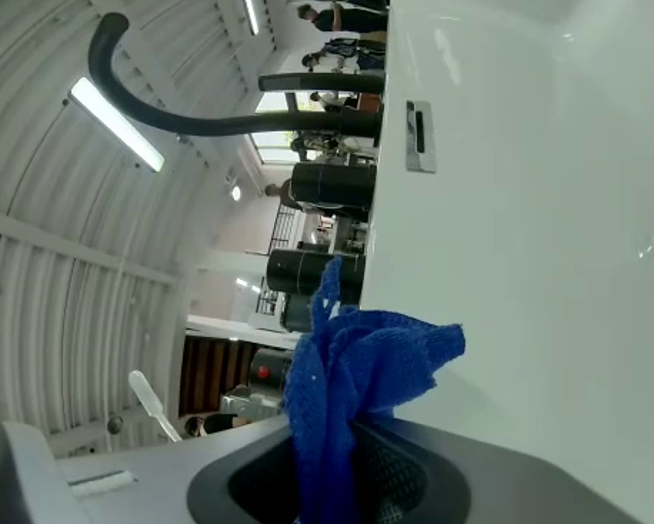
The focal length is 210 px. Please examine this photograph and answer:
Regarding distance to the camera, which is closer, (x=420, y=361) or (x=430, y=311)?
(x=420, y=361)

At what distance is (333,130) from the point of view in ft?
0.817

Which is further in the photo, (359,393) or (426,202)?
(426,202)

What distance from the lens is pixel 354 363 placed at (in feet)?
0.280

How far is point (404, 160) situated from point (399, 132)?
42 mm

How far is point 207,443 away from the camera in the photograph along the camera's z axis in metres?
0.053

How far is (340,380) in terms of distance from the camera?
0.081 metres

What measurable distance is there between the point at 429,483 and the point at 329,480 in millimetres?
49

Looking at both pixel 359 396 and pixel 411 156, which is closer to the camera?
pixel 359 396

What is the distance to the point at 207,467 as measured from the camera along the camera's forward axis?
40 mm

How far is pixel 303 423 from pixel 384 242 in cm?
14.2

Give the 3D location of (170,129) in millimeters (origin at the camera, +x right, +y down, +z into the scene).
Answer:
(-195, -175, 229)

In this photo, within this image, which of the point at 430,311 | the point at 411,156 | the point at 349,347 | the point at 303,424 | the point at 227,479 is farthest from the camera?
the point at 411,156

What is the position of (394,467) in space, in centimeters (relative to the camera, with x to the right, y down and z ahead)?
(2.3, 6.8, 5.1)

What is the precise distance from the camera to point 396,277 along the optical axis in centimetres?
16.2

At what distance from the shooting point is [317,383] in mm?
76

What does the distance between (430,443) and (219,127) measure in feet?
1.144

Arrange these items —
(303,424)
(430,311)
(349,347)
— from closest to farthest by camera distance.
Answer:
(303,424), (349,347), (430,311)

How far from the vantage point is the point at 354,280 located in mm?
181

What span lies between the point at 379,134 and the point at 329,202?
107 mm

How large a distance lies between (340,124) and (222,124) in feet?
0.480

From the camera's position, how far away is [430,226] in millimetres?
169

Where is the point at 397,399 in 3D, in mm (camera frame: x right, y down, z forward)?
(32, 61, 83)
